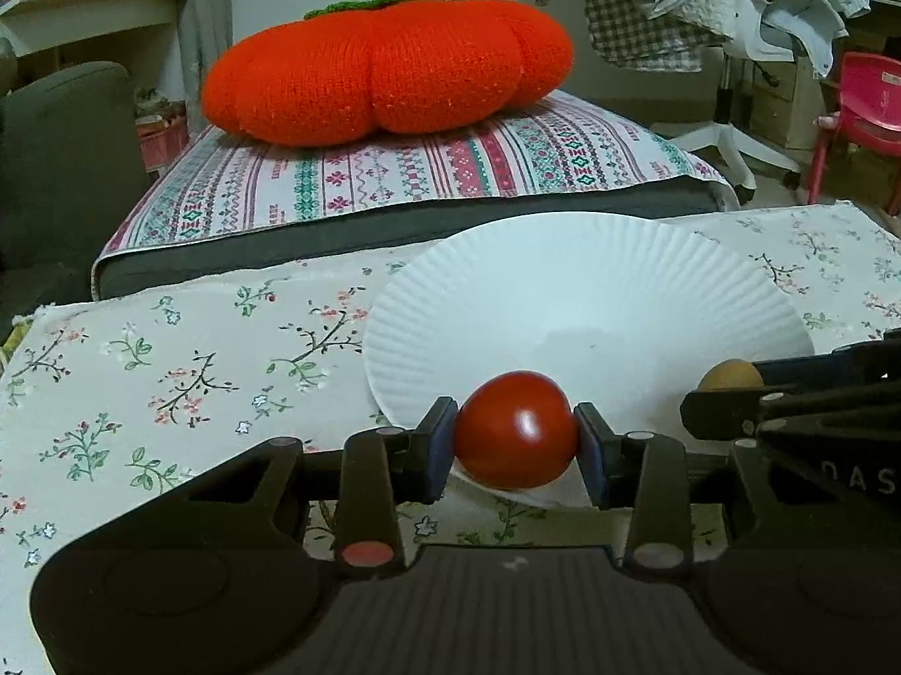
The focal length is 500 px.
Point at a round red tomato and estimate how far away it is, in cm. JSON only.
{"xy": [514, 431], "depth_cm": 13.0}
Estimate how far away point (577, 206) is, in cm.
38.8
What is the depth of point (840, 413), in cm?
9.6
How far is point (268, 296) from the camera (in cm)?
28.5
